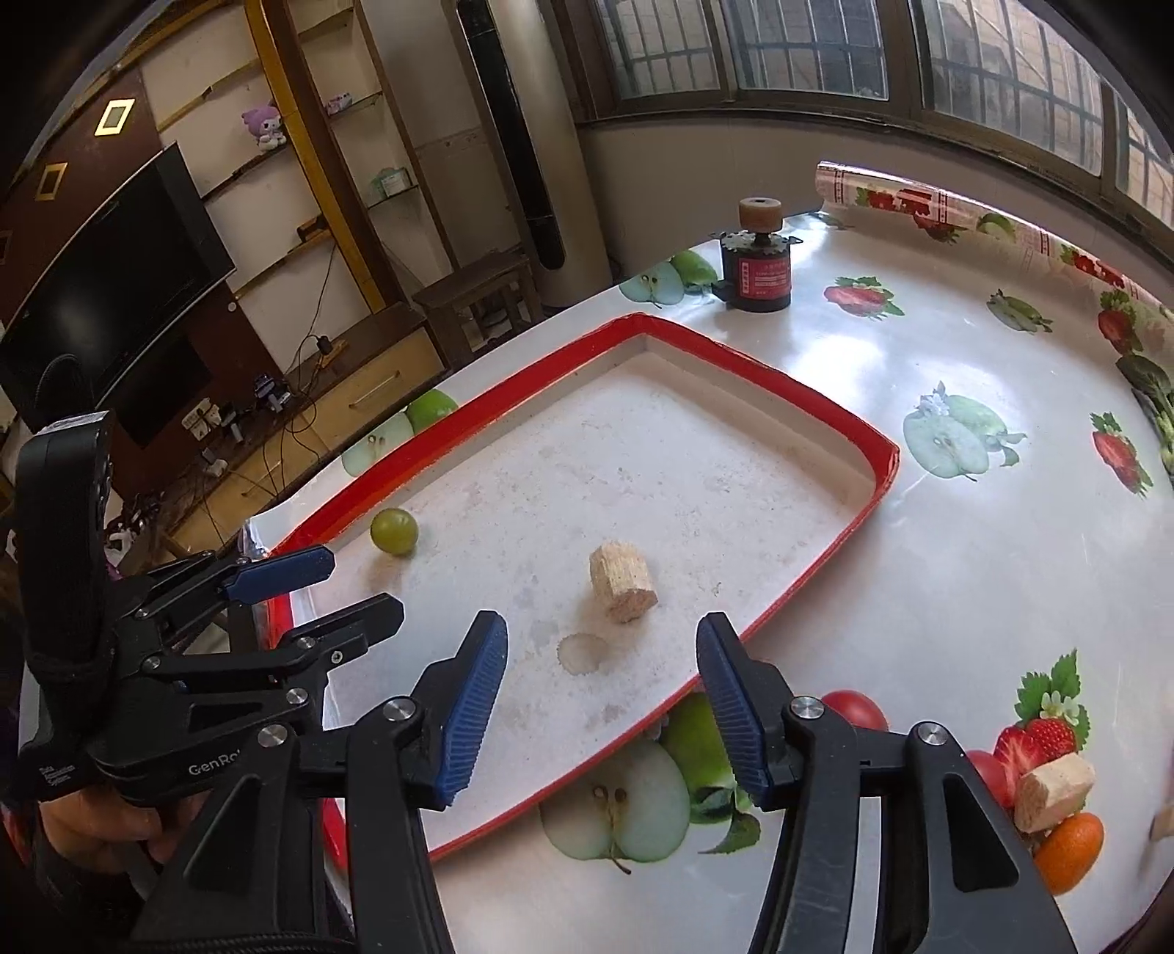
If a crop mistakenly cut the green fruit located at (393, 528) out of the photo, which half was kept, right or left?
Right.
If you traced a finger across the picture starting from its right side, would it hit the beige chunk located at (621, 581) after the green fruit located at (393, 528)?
No.
